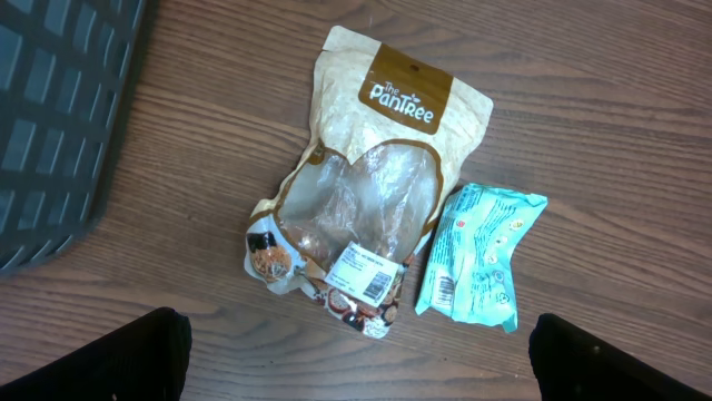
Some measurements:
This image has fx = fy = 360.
> If I want a cropped picture showing the beige snack pouch without the teal packet at column 491, row 215, should I cut from the right or left side?
right
> I want a half-size crop that includes the teal packet at column 491, row 215. Which half do I discard, right or left?
left
